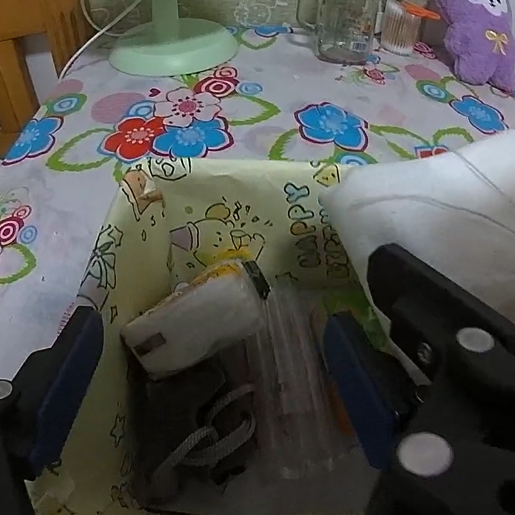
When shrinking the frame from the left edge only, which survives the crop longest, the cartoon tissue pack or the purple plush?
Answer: the purple plush
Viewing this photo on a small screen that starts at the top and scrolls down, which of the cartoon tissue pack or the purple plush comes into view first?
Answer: the purple plush
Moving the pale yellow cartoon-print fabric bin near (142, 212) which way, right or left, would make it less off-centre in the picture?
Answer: right
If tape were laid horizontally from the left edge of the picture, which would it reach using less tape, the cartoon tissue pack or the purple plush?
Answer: the cartoon tissue pack
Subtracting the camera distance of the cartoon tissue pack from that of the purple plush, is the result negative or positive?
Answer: positive
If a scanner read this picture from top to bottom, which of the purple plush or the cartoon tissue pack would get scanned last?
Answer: the cartoon tissue pack
